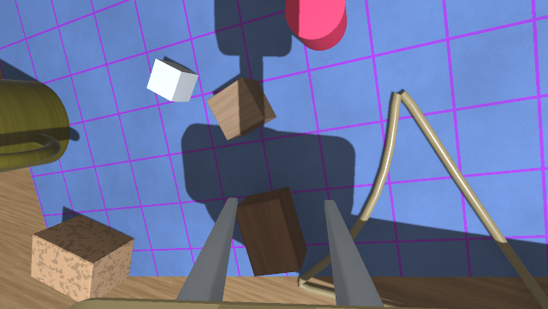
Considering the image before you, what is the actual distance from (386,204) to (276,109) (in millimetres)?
101

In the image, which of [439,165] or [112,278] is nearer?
[439,165]

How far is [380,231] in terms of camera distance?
19.5 cm

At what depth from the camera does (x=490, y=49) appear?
160 millimetres

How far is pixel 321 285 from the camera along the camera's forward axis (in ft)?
0.707

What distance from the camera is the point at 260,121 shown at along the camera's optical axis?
17.7 centimetres

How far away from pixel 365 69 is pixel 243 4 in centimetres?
9.6

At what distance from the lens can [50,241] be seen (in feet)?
0.753

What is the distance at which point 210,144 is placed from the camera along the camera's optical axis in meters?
0.221

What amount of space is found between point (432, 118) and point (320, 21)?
0.302 ft

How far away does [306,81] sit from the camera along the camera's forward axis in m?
0.192

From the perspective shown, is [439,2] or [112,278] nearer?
[439,2]

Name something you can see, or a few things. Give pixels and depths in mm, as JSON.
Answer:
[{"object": "cube", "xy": [172, 81], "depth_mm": 196}, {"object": "cylinder", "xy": [317, 21], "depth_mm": 151}, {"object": "block", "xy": [241, 108], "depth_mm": 177}, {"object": "box", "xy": [81, 257], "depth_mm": 221}]

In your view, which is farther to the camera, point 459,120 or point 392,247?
point 392,247

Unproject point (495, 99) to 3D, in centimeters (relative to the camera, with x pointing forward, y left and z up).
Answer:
(16.4, -13.0, 3.2)

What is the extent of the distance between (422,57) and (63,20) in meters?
0.287

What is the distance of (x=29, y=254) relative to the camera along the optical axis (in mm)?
307

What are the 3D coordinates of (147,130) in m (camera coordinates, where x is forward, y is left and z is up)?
(0.236, 0.107, 0.020)
